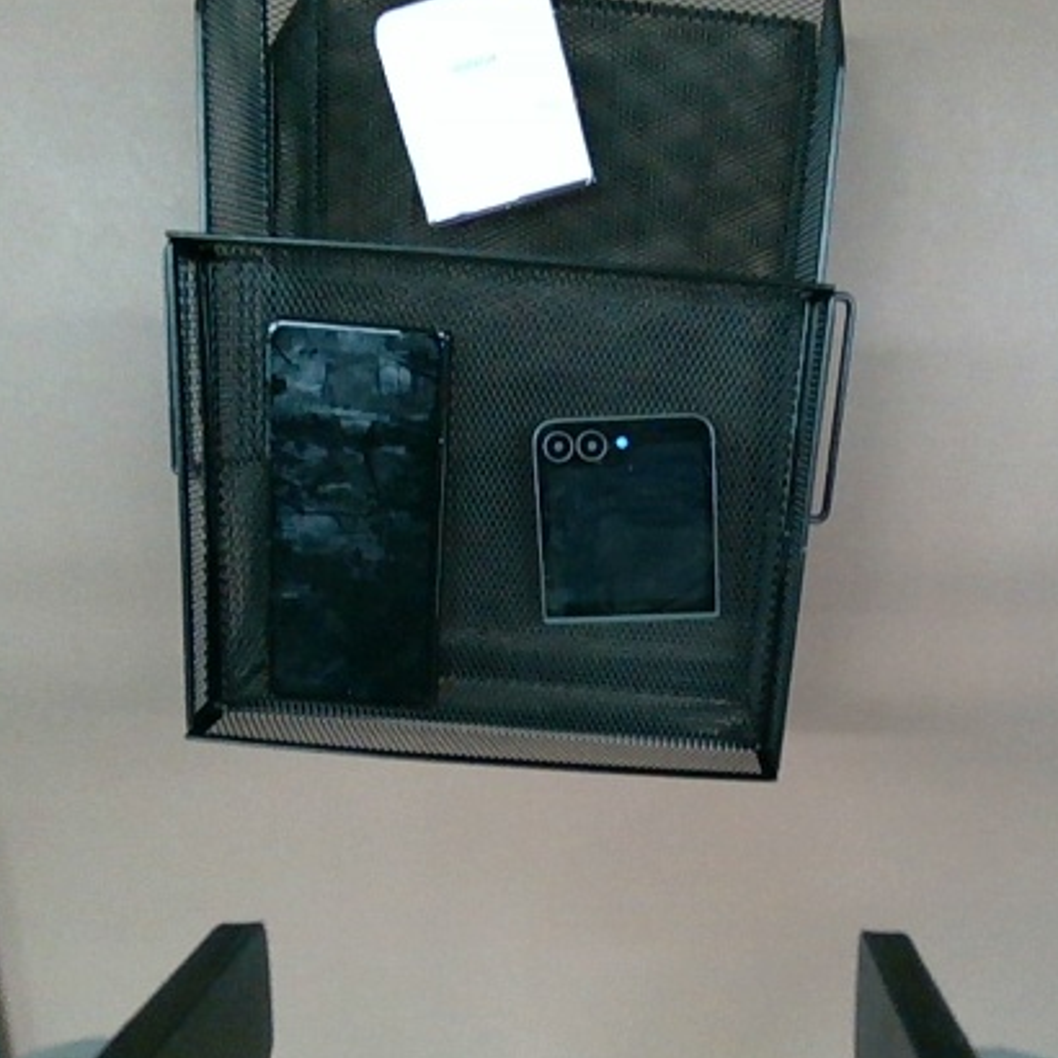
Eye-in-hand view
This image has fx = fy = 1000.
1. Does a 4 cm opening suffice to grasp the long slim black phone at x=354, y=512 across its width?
No
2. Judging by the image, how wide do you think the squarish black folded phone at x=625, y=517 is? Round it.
7 cm
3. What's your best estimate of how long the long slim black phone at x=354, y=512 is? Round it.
16 cm
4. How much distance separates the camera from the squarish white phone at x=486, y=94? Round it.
45 cm
